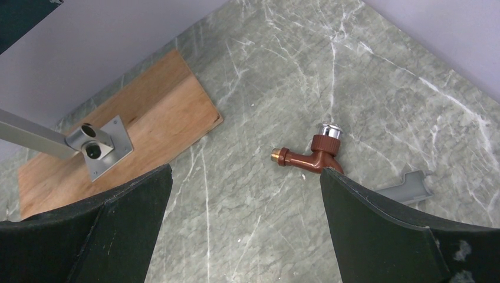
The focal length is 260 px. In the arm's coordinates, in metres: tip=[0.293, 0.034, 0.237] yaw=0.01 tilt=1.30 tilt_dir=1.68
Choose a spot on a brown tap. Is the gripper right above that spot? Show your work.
Brown tap: pixel (312, 154)
Spot straight below the gripper: (308, 218)
Error right in the picture ≈ 0.015 m
Error up in the picture ≈ 0.082 m
Picture right, in the arm's axes = (cos(yaw), sin(yaw)) = (cos(0.01), sin(0.01)) = (1.000, 0.010)
Picture up, in the arm's axes = (-sin(yaw), cos(yaw)) = (-0.010, 1.000)
Move = error right * picture right + error up * picture up = 0.015 * (1.000, 0.010) + 0.082 * (-0.010, 1.000) = (0.014, 0.082) m
Goal = tip + move = (0.293, 0.034) + (0.014, 0.082) = (0.307, 0.116) m
Length of the move = sqrt(0.014^2 + 0.082^2) = 0.083 m
Lined up (within 0.02 m)? 0.083 >= 0.02, so no
